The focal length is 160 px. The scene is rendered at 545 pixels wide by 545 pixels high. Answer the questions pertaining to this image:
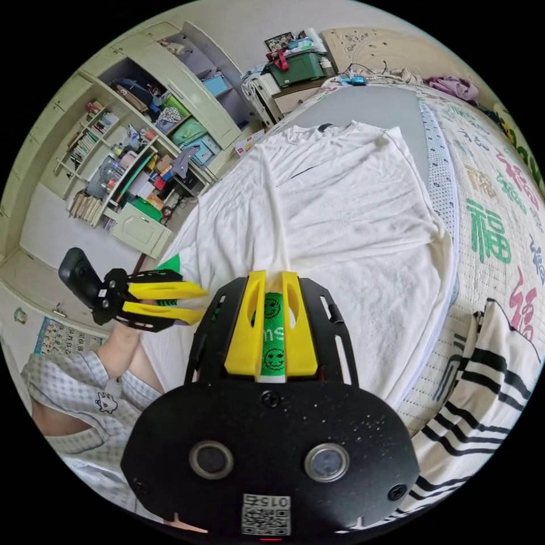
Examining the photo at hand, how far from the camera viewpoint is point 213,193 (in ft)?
1.241

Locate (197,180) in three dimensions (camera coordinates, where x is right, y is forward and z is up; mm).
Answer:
(-841, 1466, 1050)

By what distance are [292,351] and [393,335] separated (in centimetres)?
10.7

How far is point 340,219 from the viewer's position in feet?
0.563

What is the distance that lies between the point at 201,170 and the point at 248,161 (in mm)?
1579

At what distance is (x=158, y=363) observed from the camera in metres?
0.246

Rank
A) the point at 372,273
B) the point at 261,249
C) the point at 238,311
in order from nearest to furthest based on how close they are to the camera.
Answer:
the point at 238,311 < the point at 372,273 < the point at 261,249

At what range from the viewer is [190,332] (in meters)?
0.220

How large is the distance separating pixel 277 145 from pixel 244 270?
351mm

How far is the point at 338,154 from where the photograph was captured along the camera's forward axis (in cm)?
22.4

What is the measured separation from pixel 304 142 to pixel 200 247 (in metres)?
0.322

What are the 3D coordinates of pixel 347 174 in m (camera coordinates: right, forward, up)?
(0.105, 0.190, 0.145)

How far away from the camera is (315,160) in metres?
0.243

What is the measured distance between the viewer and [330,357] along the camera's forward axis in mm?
62

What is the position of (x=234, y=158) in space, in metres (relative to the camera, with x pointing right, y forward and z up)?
(-0.480, 1.584, 1.406)

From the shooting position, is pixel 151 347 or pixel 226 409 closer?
pixel 226 409

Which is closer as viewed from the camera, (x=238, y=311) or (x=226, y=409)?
(x=226, y=409)

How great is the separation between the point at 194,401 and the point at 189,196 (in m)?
2.110

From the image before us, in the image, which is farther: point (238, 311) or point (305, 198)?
point (305, 198)

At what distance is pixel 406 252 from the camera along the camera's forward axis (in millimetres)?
128

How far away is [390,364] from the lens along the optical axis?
4.05 inches

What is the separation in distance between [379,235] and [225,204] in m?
0.296

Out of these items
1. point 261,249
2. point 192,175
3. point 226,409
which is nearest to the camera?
point 226,409
